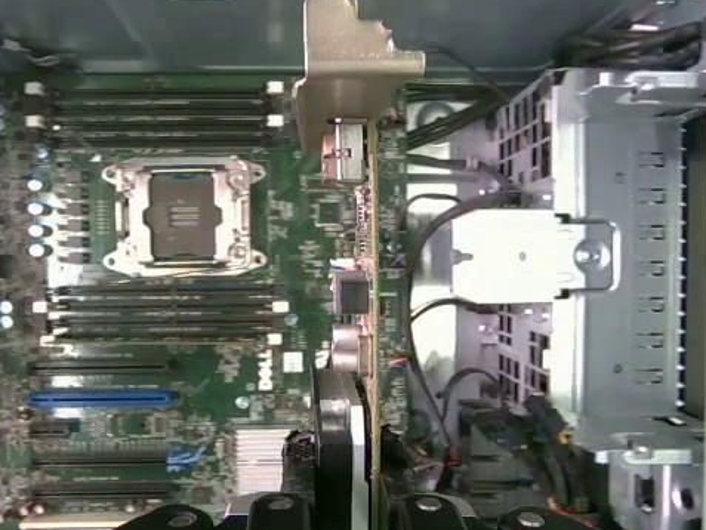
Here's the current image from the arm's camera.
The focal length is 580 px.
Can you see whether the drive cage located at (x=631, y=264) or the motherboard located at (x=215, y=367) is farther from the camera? The motherboard is the farther one.
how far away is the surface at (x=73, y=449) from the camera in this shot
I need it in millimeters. Close to 363 millimeters.
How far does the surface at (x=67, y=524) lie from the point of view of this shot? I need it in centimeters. I'd say 35.2 centimeters.
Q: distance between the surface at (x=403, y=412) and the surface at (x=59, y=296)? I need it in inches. Around 9.2 inches.
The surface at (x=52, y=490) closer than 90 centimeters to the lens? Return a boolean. True
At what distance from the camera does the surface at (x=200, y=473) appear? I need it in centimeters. The surface at (x=200, y=473) sits about 37.0 centimeters away.
